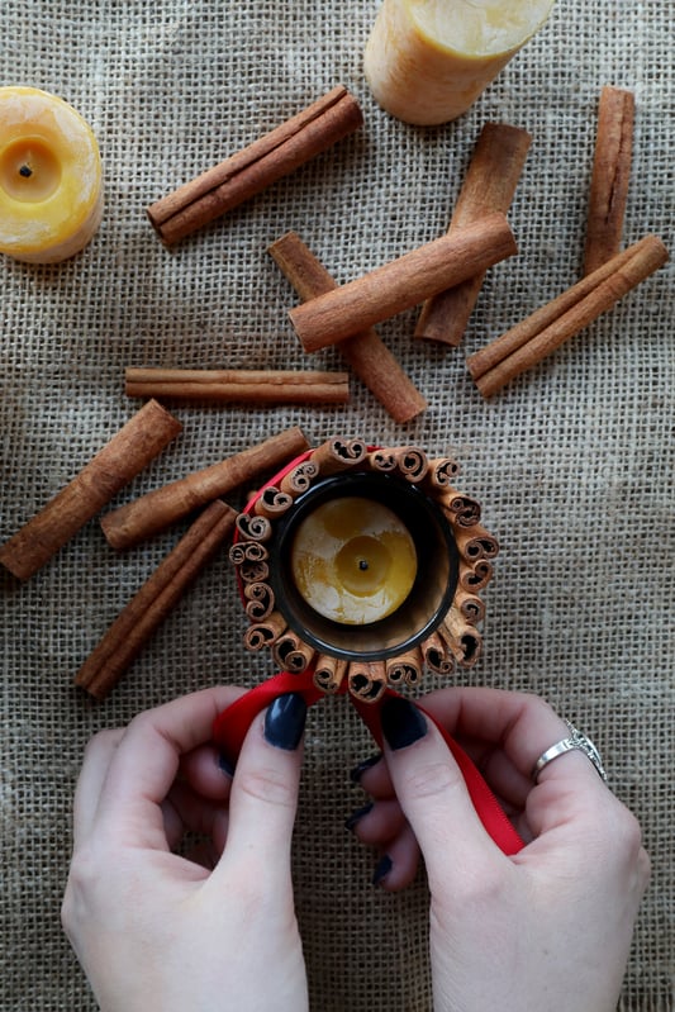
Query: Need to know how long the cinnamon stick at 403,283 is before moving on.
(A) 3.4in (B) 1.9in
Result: (A) 3.4in
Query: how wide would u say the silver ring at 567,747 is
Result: 0.8in
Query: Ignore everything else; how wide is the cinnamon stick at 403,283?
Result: 0.7in
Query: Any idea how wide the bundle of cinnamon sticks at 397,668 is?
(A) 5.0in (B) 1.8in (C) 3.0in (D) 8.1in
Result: (C) 3.0in
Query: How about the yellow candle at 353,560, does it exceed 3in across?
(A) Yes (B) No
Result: (B) No
